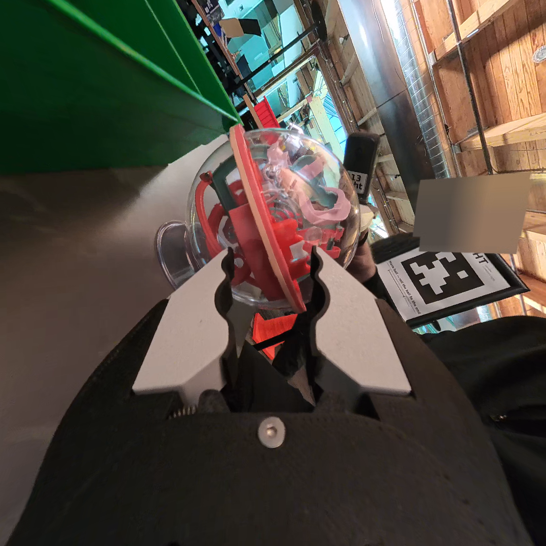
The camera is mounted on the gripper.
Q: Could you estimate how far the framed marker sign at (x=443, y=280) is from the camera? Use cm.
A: 67.0
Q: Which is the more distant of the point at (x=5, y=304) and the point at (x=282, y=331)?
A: point at (x=282, y=331)
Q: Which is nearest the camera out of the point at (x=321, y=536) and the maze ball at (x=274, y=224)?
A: point at (x=321, y=536)
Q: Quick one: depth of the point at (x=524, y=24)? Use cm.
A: 230.4
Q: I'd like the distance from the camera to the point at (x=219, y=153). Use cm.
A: 15.6
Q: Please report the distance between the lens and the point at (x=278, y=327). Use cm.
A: 178.8
